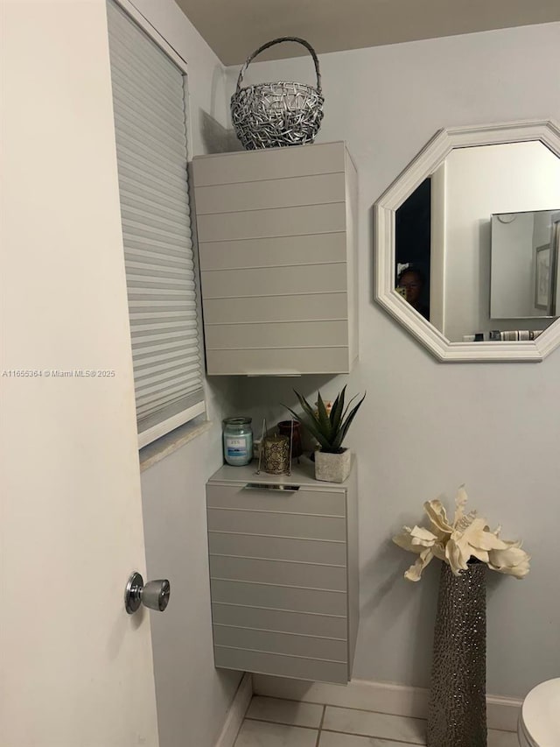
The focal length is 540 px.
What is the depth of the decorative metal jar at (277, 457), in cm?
150.7
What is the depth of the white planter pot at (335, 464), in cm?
145.0
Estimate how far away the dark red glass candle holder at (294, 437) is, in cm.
165.6
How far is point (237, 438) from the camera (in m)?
1.570
